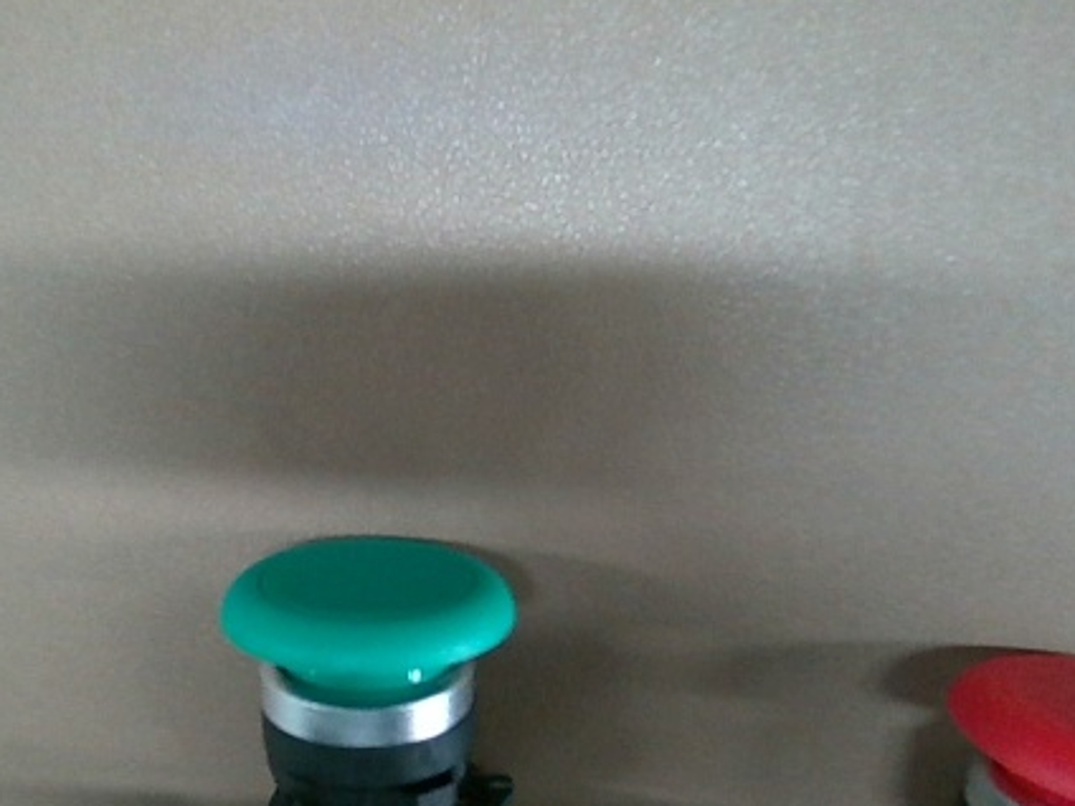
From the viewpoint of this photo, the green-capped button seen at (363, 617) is 12.2 centimetres away.
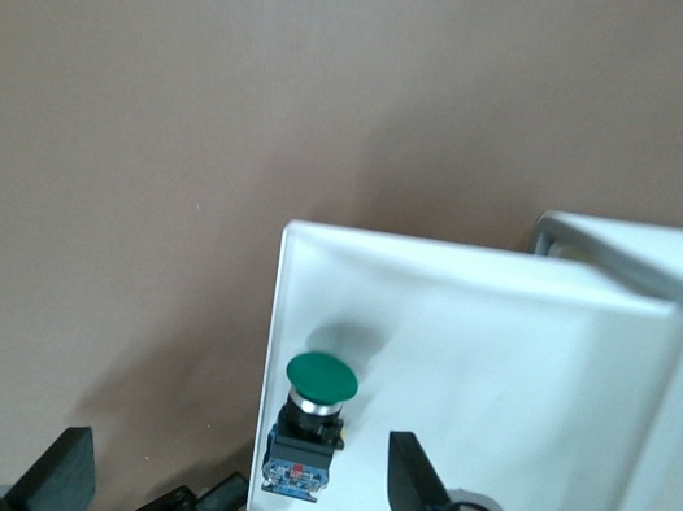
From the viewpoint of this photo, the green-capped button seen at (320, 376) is 27.2 centimetres away.
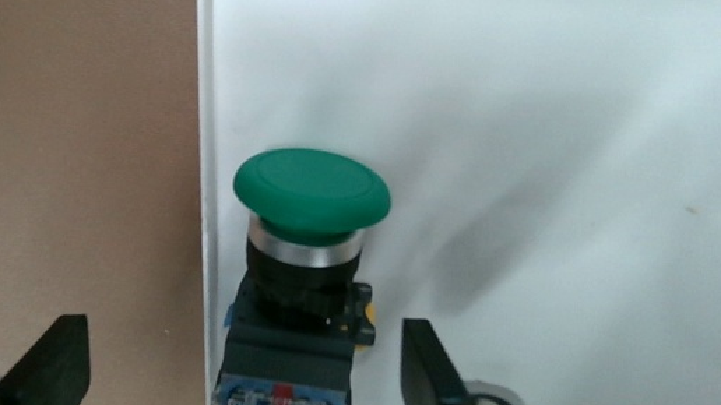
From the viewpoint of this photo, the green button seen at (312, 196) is 16.4 centimetres away.
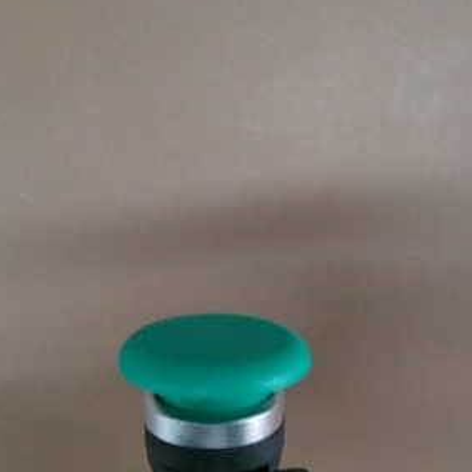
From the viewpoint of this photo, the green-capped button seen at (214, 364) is 12.2 centimetres away.
